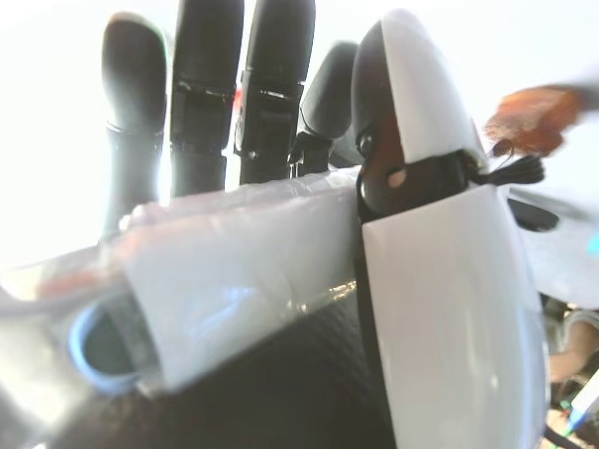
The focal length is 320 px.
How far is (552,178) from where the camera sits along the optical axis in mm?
244

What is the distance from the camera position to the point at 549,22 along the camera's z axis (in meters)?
0.139

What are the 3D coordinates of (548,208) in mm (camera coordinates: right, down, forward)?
(241, -16, 291)

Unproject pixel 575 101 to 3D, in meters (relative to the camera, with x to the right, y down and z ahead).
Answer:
(0.156, -0.070, 0.169)

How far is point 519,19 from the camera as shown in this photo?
146mm

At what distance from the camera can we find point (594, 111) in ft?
0.553

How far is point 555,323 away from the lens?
1.009 metres

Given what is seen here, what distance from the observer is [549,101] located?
0.170 meters

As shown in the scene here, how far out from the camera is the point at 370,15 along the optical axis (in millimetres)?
188

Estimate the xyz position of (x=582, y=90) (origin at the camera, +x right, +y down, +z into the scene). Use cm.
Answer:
(15.3, -7.3, 16.1)

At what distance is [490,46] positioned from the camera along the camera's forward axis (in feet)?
0.548

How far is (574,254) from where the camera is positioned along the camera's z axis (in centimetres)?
35.6
